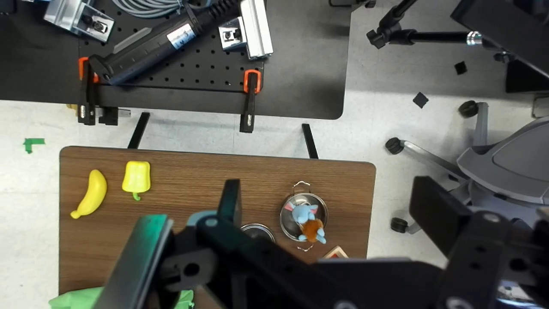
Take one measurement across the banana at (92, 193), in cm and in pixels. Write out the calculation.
Physical size: about 8.5 cm
Edges: (82, 215), (102, 174)
Size in the image = sqrt((102 - 82)^2 + (215 - 174)^2) = 46 px
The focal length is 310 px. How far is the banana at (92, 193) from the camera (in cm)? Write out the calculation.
Distance = focal length * physical size / size in the image = 310 * 8.5 / 46 = 57.3 cm
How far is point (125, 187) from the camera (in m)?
0.593
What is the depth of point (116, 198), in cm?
61.4
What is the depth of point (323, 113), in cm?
63.8
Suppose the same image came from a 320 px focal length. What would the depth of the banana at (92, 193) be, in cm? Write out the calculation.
Distance = focal length * physical size / size in the image = 320 * 8.5 / 46 = 59.1 cm
